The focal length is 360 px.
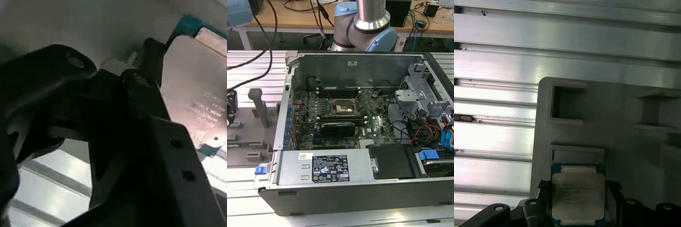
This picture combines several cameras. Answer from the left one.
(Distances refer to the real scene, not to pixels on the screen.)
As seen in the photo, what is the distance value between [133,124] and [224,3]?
0.101 m

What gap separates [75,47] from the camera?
0.655ft

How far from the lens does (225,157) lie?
0.228m

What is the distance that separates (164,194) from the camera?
71 mm

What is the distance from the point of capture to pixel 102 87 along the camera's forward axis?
113 millimetres

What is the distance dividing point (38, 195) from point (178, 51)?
0.572ft

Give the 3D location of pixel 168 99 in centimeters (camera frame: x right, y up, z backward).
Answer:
(2.2, 0.6, -14.3)

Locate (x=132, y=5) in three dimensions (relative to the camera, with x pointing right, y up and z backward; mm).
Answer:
(10, 54, -183)

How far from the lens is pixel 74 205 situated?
0.268 m

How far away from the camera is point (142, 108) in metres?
0.097

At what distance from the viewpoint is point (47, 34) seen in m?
0.199

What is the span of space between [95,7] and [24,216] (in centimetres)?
16.9

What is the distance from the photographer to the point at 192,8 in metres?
0.167

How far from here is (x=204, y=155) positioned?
0.509 feet

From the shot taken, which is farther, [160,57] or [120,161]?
[160,57]

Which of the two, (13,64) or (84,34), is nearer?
(13,64)

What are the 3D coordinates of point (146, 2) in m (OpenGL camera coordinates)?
(0.016, 0.056, -0.180)

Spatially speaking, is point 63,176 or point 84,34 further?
point 63,176

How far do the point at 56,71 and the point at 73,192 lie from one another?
17.5 centimetres

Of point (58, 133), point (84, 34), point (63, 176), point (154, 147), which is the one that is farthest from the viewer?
point (63, 176)

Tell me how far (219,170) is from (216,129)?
9.6cm

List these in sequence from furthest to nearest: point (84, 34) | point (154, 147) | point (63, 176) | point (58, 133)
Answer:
point (63, 176) > point (84, 34) > point (58, 133) > point (154, 147)
